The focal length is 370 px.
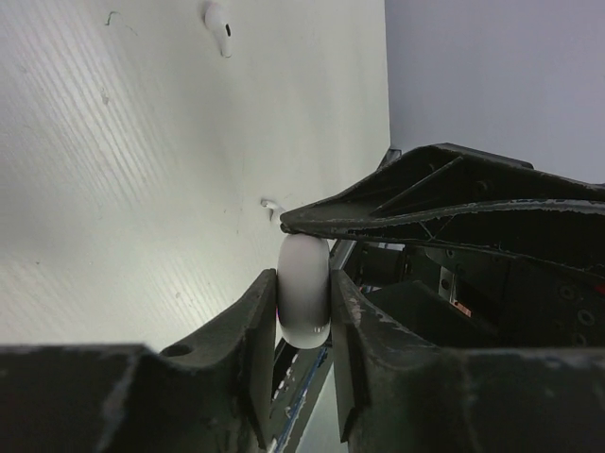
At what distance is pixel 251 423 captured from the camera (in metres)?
0.074

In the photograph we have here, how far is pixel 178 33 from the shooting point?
213 mm

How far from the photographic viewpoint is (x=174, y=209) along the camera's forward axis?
22.8 centimetres

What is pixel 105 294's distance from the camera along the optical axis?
19.0 centimetres

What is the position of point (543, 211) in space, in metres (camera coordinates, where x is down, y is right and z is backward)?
(-0.004, 0.070, -0.109)

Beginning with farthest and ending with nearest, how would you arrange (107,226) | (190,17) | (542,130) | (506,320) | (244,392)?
1. (542,130)
2. (190,17)
3. (107,226)
4. (506,320)
5. (244,392)

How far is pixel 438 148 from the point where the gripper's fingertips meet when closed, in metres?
0.080

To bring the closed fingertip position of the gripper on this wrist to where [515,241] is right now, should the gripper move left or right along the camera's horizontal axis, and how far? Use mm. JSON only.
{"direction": "right", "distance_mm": 68}

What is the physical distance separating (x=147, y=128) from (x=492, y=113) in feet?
2.102

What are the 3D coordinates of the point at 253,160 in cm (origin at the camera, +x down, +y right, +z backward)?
(-5.2, -4.4, -29.9)

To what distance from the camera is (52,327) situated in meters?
0.168

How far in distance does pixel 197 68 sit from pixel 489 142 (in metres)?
0.625

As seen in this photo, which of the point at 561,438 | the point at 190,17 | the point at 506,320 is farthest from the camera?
the point at 190,17

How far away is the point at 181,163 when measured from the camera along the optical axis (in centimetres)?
22.9

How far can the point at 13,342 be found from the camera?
0.154m

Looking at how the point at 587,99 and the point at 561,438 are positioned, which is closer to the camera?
the point at 561,438

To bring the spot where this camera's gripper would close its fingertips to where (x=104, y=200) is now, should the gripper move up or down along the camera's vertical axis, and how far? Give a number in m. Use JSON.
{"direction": "up", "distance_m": 0.032}

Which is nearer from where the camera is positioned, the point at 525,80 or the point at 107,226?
the point at 107,226

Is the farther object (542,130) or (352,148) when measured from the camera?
(542,130)

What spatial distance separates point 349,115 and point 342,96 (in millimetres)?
35

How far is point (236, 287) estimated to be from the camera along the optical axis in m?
0.299

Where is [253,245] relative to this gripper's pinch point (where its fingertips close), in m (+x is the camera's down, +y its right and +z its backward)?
(-0.002, -0.044, -0.165)

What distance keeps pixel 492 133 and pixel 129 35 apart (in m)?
0.664

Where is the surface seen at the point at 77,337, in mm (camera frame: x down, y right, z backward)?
(55, -114, -179)

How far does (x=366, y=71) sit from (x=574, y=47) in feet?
1.074

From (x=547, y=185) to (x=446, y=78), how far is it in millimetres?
615

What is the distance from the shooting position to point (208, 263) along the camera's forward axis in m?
0.264
